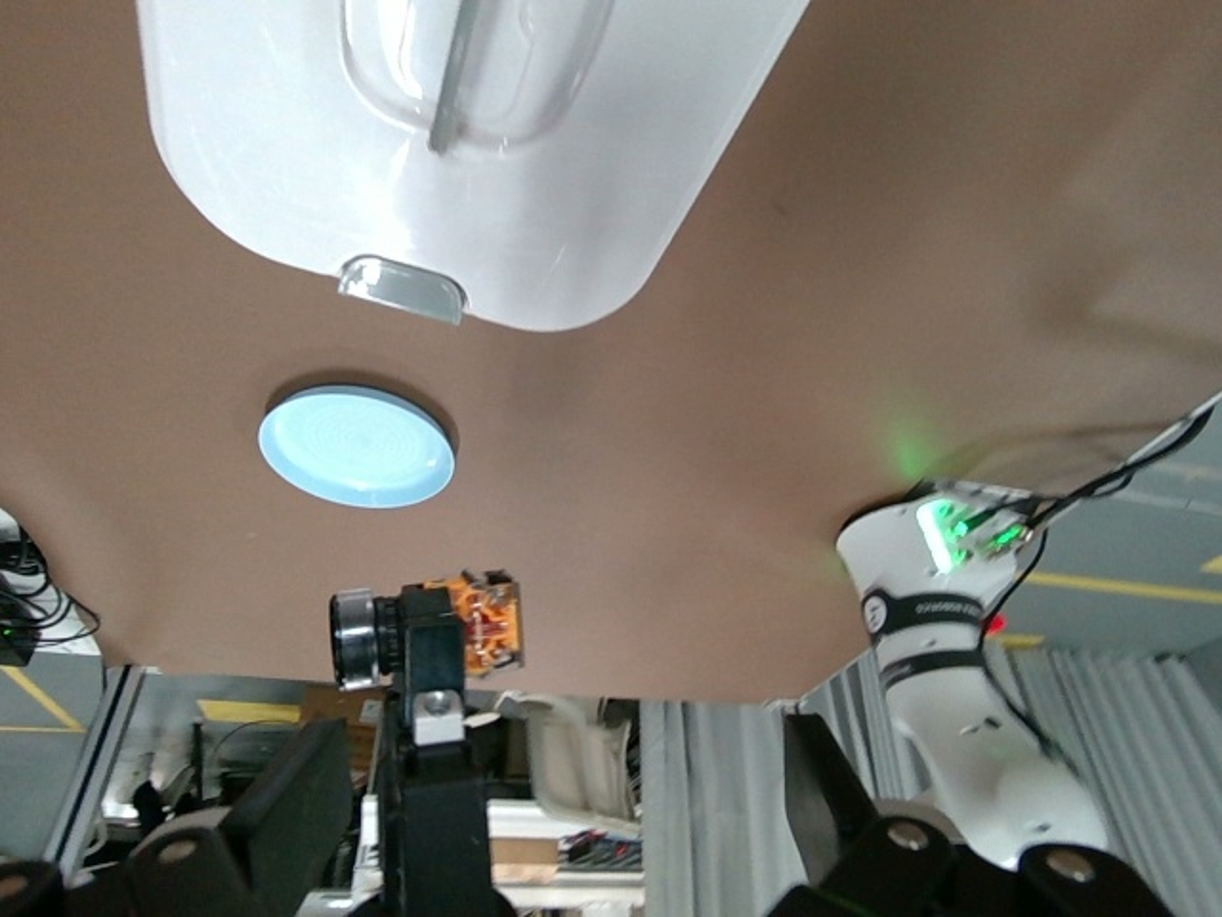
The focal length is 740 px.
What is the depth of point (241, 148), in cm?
32.2
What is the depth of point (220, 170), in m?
0.329
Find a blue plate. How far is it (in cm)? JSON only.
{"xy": [350, 444], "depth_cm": 73.0}
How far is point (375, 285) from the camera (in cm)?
38.0
